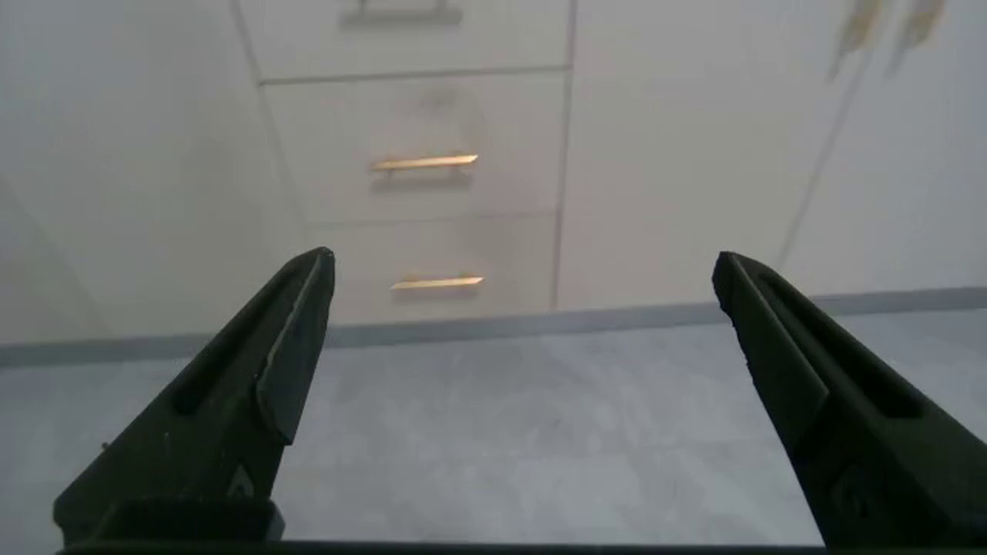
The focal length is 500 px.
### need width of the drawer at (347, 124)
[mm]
211

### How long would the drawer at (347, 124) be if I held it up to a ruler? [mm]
391

